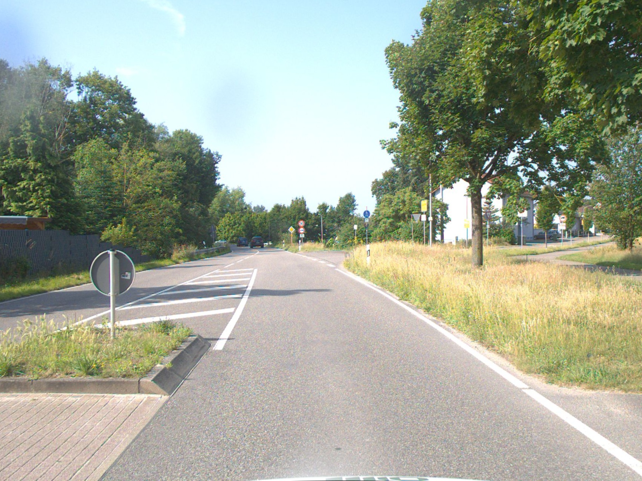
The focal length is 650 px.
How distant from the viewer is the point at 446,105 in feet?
65.2

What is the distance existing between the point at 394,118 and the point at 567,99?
1476 centimetres

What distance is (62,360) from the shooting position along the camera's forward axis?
655cm

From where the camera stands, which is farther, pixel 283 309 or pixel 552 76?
pixel 283 309

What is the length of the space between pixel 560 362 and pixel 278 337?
3.79 metres

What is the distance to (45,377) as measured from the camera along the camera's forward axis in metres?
6.22

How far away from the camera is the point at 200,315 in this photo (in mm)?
11130

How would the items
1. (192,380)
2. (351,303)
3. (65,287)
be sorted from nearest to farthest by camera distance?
(192,380) → (351,303) → (65,287)

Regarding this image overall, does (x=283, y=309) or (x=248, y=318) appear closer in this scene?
(x=248, y=318)

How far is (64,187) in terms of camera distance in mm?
30249

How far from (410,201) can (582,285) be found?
50119mm

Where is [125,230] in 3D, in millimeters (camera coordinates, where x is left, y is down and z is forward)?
(11848, -560, 39659)

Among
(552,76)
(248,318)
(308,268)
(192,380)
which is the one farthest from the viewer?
(308,268)

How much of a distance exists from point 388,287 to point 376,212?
1944 inches

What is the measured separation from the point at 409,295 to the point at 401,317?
3.88 meters

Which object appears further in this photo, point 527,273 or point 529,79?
point 527,273

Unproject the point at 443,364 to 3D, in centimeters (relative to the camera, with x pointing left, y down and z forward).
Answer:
(-138, 133, 729)

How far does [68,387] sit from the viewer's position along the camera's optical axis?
242 inches

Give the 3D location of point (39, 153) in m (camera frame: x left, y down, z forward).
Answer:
(12.52, -3.72, 29.31)

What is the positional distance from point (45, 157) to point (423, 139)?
17.0 metres

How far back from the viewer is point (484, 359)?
24.7 feet

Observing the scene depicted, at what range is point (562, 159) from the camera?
21787 millimetres

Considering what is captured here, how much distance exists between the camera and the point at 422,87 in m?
20.5
